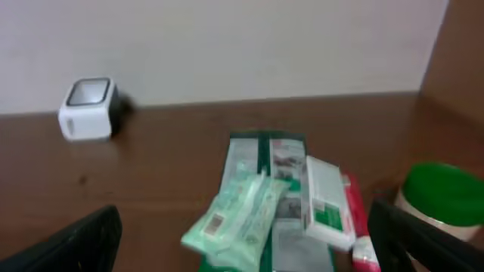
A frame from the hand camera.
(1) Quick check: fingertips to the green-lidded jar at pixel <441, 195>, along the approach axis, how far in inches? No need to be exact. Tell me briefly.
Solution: Looks like 4 inches.
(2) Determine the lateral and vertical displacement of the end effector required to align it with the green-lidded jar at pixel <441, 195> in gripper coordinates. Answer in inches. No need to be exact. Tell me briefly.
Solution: It's 7 inches right and 3 inches down.
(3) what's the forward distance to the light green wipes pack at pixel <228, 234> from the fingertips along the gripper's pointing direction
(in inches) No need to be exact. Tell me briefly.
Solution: 4 inches ahead.
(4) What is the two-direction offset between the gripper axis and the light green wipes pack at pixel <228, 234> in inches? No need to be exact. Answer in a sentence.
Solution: Move 1 inch left and 5 inches down to align with the light green wipes pack at pixel <228, 234>.
